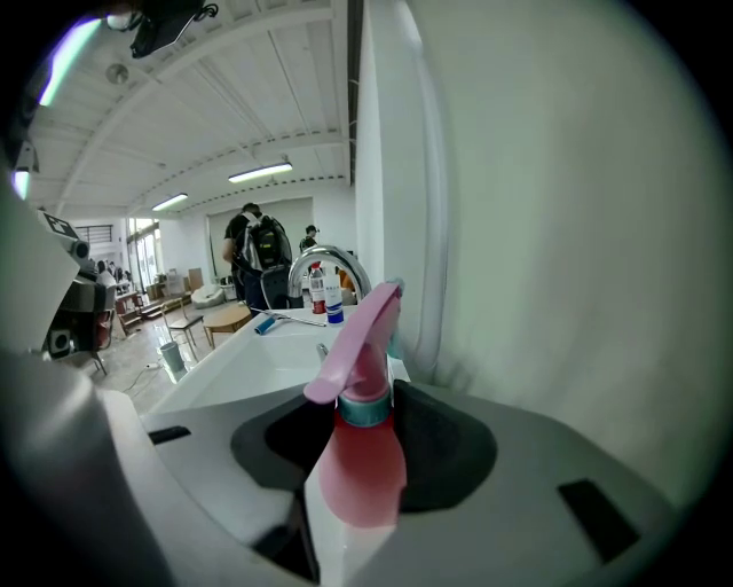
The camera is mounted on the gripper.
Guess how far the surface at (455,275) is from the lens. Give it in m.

Roughly 0.434 metres.

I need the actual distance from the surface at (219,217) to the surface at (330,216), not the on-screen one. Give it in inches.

Roughly 122.9 inches.

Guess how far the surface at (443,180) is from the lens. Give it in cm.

Roughly 41.7 centimetres.

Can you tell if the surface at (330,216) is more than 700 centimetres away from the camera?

No.

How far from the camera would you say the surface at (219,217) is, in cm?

Roughly 355.7 centimetres.

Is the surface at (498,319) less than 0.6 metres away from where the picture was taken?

Yes.

